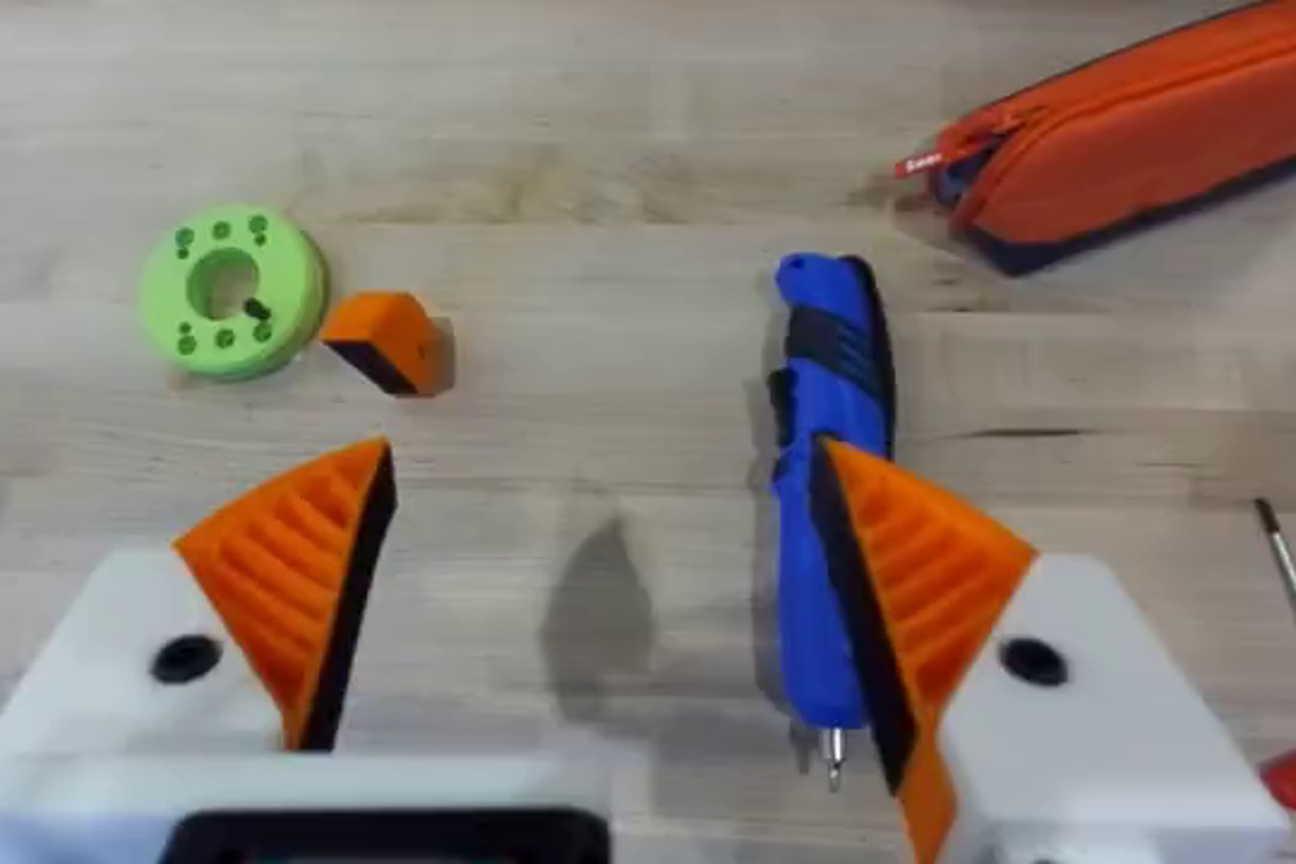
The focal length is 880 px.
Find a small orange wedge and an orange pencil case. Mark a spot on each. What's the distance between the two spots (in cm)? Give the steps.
Small orange wedge: pixel (385, 342), depth ≈ 36.2 cm
Orange pencil case: pixel (1165, 133), depth ≈ 34.7 cm
Difference across the image ≈ 32.3 cm
Depth difference = 36.2 − 34.7 = 1.5 cm
Distance = √(difference across the image² + depth difference²) = √(32.3² + 1.5²) = 32.3 cm
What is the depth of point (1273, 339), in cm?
40.3
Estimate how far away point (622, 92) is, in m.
0.459
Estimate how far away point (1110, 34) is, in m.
0.443
